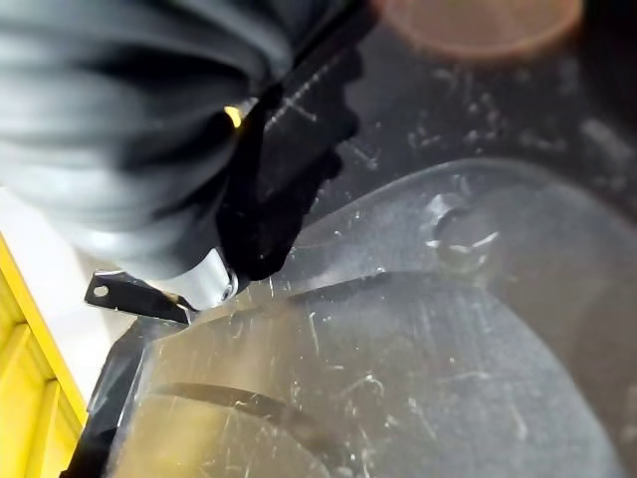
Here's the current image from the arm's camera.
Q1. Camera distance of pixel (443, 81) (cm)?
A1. About 7.4cm from the camera.

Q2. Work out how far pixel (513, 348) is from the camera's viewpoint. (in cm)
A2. It's roughly 7.1cm from the lens.

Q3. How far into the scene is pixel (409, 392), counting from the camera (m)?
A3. Roughly 0.078m.

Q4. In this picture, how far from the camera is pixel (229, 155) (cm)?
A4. Looks like 6.6cm.

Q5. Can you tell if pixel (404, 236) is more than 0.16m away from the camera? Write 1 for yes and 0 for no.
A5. 0

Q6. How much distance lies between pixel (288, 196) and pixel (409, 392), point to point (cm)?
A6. About 6.2cm apart.

